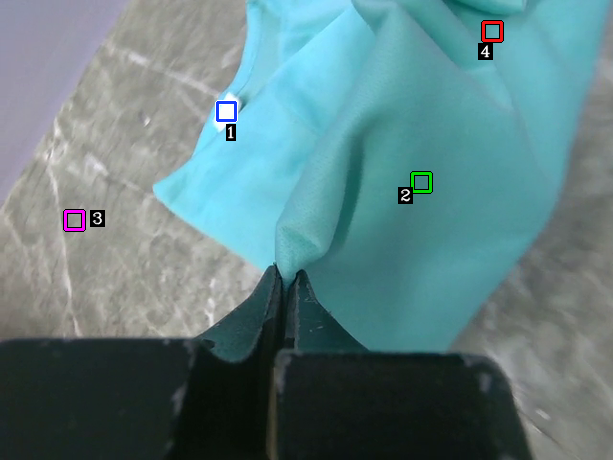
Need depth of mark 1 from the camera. 282 mm
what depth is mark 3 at 332 mm
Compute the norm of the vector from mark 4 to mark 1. 183 mm
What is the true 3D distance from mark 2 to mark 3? 310 mm
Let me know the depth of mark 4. 174 mm
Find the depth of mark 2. 155 mm
